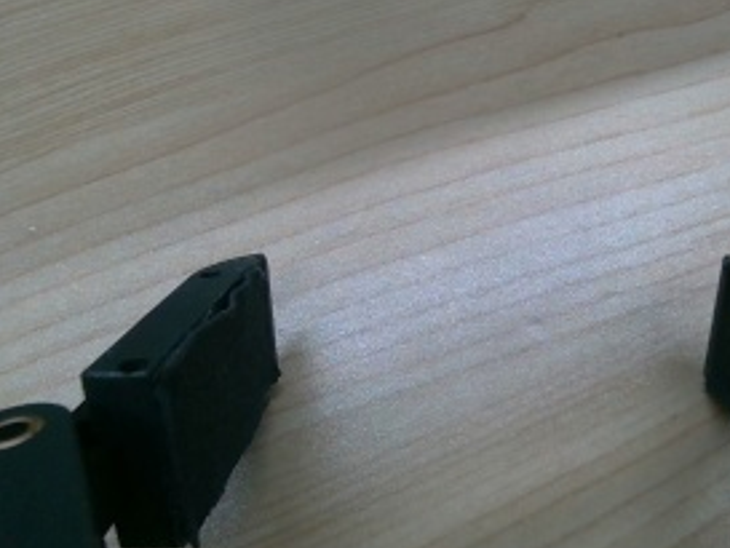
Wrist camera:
The camera is separated from point (233,143) by 13.2 centimeters.
The depth of point (651,485) is 9.0 centimeters.
Checking point (538,447) against point (49,233), the farther from the camera turns out to be point (49,233).
Of point (461,134) and point (696,514), the more distant from the viewpoint is point (461,134).
From the look of it, point (356,455) is 9.9 centimeters from the camera.
As the crow flies, point (696,514) to point (233,143) is 11.5 centimeters.
